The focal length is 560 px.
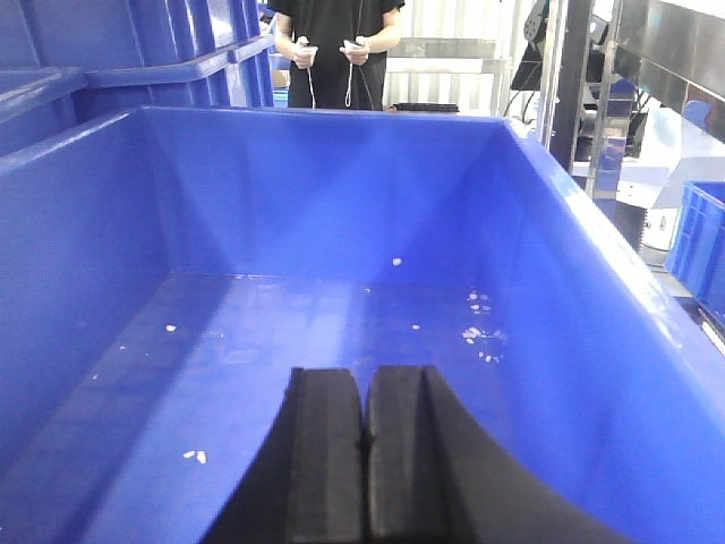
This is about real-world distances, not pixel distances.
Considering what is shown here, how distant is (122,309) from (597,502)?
0.38 meters

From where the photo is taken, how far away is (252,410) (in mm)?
392

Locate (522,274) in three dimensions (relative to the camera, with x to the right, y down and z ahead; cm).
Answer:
(11.0, 1.4, 38.8)

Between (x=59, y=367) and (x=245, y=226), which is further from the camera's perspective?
(x=245, y=226)

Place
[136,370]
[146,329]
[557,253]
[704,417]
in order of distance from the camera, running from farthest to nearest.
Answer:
[146,329]
[136,370]
[557,253]
[704,417]

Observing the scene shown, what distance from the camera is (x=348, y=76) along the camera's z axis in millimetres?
2377

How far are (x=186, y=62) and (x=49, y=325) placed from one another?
273 mm

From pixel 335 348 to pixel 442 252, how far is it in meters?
0.15

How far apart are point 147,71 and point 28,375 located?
286 millimetres

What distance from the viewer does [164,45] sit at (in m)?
0.51

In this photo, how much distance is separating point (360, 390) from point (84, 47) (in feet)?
1.29

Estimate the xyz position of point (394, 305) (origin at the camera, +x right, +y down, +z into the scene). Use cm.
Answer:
(3.0, 4.7, 51.8)

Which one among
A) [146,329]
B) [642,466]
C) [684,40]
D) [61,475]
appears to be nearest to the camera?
[642,466]

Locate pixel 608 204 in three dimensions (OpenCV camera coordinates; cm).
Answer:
(39.4, -8.1, 90.6)

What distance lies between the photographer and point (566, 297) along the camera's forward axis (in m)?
0.29

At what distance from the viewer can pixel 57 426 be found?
1.220 feet

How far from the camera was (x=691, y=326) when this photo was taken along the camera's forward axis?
0.19 metres

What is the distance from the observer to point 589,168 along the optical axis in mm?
878

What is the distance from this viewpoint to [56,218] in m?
0.38

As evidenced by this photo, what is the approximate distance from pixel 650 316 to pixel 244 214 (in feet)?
1.32

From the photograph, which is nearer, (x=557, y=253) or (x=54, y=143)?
(x=557, y=253)

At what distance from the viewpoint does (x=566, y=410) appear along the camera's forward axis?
11.06 inches

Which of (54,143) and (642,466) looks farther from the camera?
(54,143)
